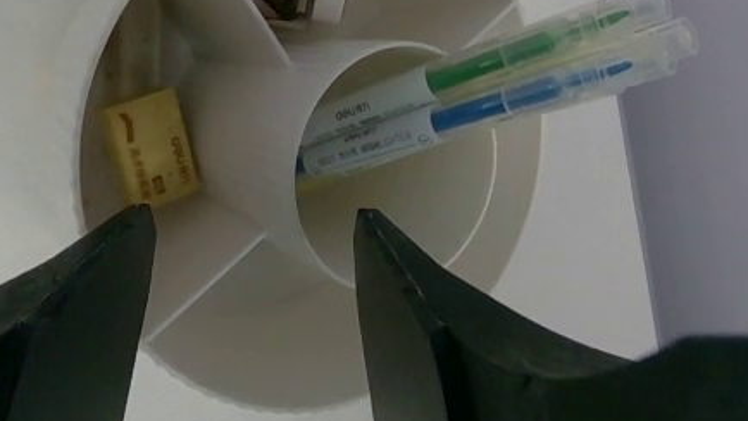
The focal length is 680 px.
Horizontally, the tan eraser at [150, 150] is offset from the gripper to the left.
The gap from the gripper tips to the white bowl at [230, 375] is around seven centimetres.
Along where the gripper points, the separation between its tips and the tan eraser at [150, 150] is four centimetres.
